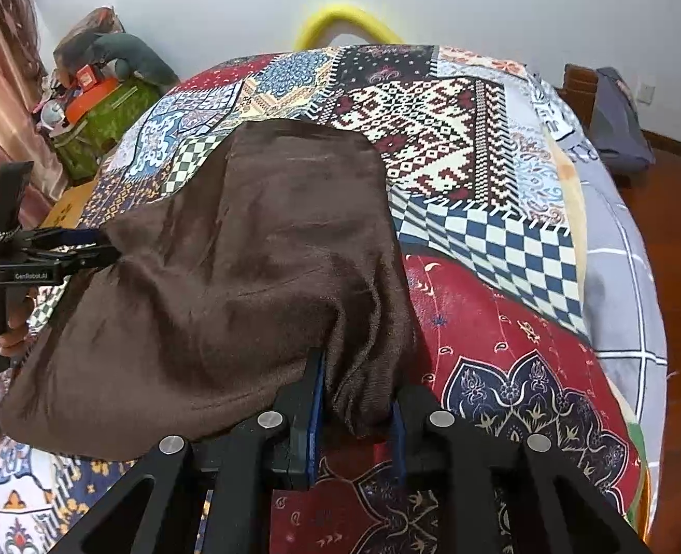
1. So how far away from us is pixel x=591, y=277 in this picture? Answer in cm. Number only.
18.3
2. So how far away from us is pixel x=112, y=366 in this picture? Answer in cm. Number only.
14.4
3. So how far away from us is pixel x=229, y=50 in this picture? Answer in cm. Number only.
109.3
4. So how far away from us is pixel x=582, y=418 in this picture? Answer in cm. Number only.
8.6
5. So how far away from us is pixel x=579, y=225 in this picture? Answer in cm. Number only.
20.2
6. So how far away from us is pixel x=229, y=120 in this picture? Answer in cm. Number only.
43.0
